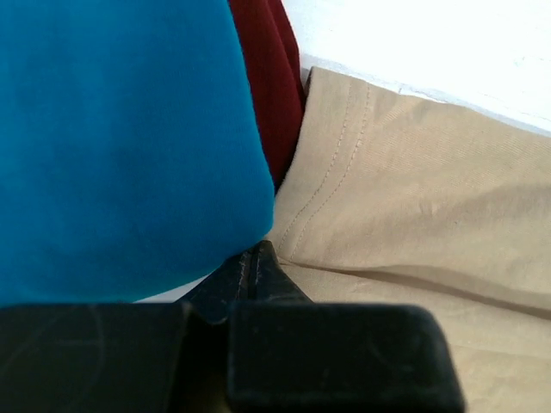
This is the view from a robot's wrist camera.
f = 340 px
Give me the depth of the dark red t-shirt @ (271, 78). Answer in cm. Answer in a sentence.
The camera sees the dark red t-shirt @ (271, 78) at a depth of 11.5 cm.

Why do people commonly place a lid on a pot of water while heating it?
A lid traps heat, which helps the water boil sooner.

What is the depth value of the tan hem @ (414, 188)? Answer in cm. Answer in a sentence.
The tan hem @ (414, 188) sits 14.3 cm from the camera.

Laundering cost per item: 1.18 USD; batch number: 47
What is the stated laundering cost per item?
The stated laundering cost is 1.18 USD per item.

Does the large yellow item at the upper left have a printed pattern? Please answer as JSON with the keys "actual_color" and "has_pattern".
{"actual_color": "blue", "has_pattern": false}

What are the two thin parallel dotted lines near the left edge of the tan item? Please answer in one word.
Stitching

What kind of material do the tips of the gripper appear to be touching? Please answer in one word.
Fabric

Let me know the depth of pixel (509, 344). Answer in cm. Answer in a sentence.
From the viewpoint of this photo, pixel (509, 344) is 16.6 cm away.

